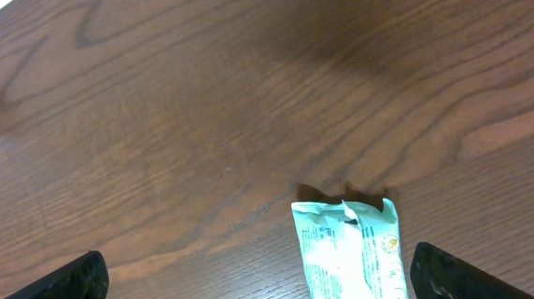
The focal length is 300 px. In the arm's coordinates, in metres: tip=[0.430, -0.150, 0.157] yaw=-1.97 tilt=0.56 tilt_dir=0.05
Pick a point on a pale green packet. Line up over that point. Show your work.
Pale green packet: pixel (349, 235)
Going straight down, the gripper lands at: (301, 221)
Offset right in the picture ≈ 0.035 m
Offset up in the picture ≈ -0.008 m
Picture right, in the arm's axes = (cos(yaw), sin(yaw)) = (cos(-1.97), sin(-1.97)) = (-0.389, -0.921)
Picture up, in the arm's axes = (-sin(yaw), cos(yaw)) = (0.921, -0.389)
Move = offset right * picture right + offset up * picture up = 0.035 * (-0.389, -0.921) + (-0.008) * (0.921, -0.389) = (-0.021, -0.029) m
New position = tip + move = (0.430, -0.150) + (-0.021, -0.029) = (0.409, -0.179) m
Distance to move = sqrt((-0.021)^2 + (-0.029)^2) = 0.036 m
Lined up already (within 0.02 m)? 0.036 >= 0.02, so no
